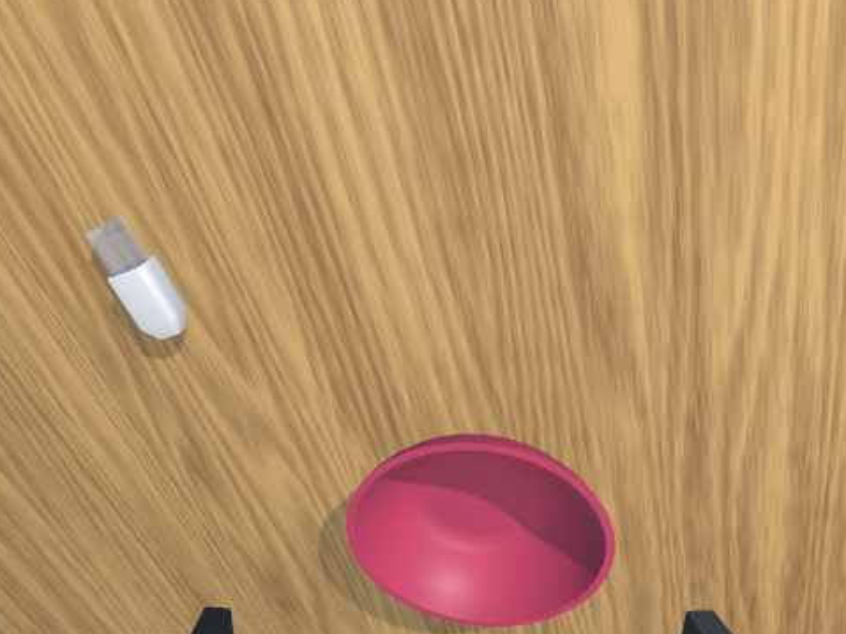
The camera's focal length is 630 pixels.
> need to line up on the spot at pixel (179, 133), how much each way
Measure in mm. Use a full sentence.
Depth aside, aligning with the spot at pixel (179, 133) needs a move of 77 millimeters left and 108 millimeters up.
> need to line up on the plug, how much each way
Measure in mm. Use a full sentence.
Depth aside, aligning with the plug needs a move of 97 millimeters left and 65 millimeters up.
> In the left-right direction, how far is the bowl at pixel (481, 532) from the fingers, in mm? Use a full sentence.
The side offset from the fingertips to the bowl works out to 22 millimeters right.
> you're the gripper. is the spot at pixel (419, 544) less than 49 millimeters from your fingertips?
no
